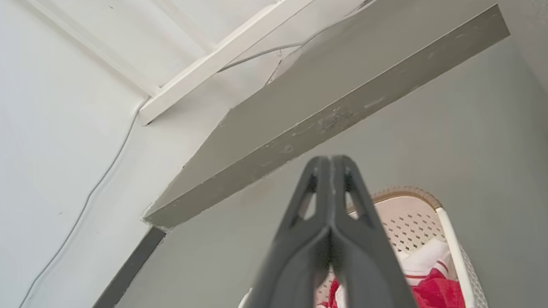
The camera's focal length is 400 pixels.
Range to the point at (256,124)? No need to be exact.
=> around 97 centimetres
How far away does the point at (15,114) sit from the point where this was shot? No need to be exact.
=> around 89 centimetres
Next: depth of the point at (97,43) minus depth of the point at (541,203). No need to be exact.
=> around 44 centimetres
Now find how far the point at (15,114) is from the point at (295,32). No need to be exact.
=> around 67 centimetres
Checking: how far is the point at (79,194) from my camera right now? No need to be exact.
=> around 99 centimetres
